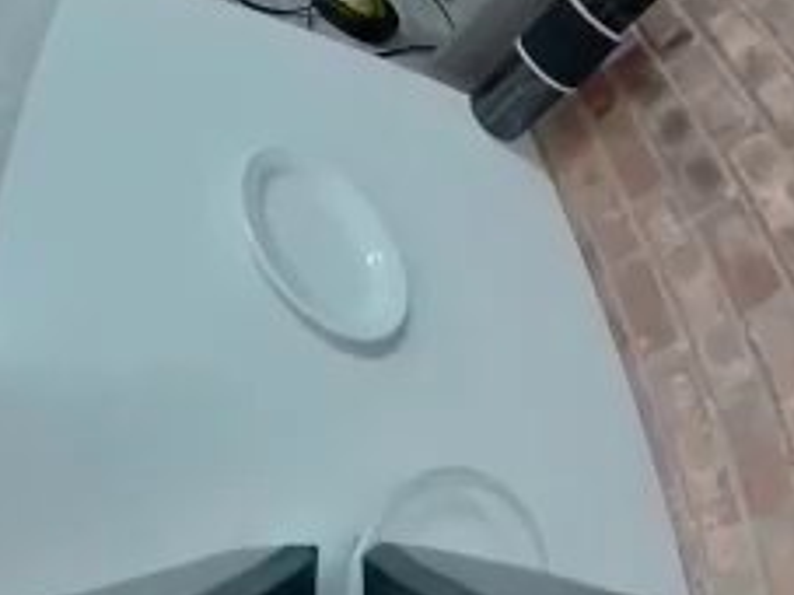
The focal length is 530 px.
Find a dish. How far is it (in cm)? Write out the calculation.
Position in the image: (330, 250)
Edge pixels: (254, 154), (395, 342)
Size in pixels = sqrt((395 - 254)**2 + (342 - 154)**2) = 235 px
Actual size ~ 17.7 cm
Depth = focal length * actual size / size in pixels = 530 * 17.7 / 235 = 39.9 cm
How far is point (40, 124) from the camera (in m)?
0.327
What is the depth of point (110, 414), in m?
0.265
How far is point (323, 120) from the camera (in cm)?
47.6
